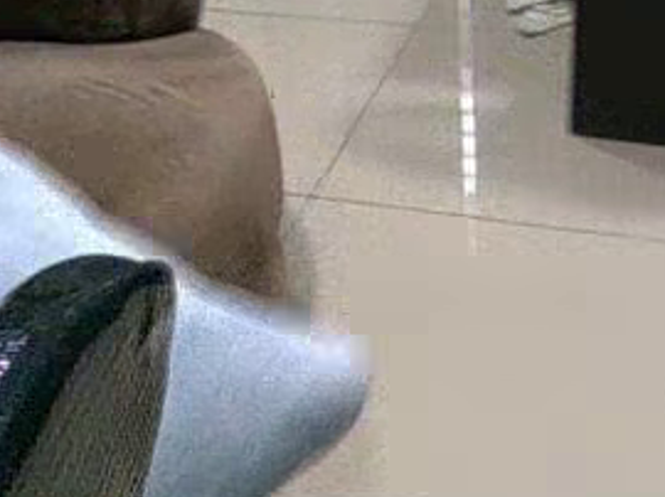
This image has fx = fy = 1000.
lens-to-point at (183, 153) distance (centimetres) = 88.9
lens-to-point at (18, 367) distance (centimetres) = 7.6
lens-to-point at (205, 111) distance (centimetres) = 93.3
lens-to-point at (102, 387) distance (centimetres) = 8.5
